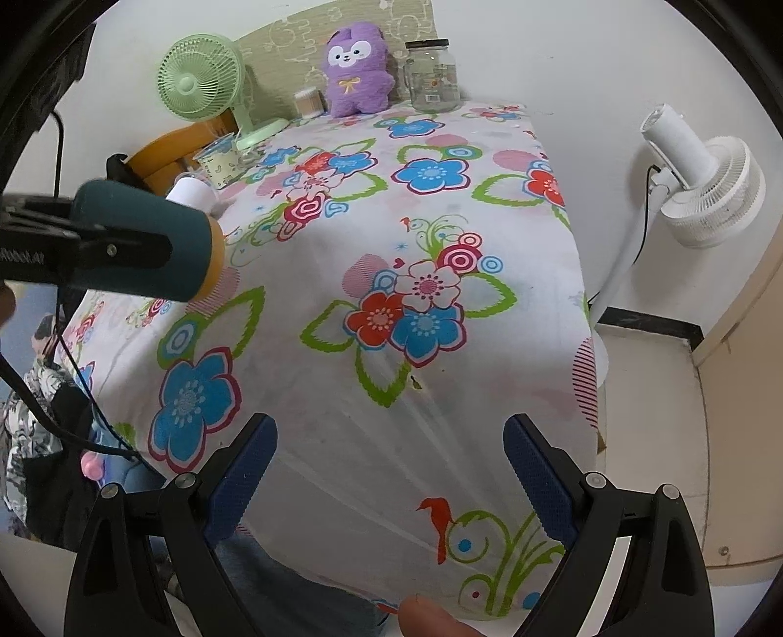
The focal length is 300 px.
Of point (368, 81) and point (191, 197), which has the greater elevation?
Point (368, 81)
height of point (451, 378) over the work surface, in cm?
0.0 centimetres
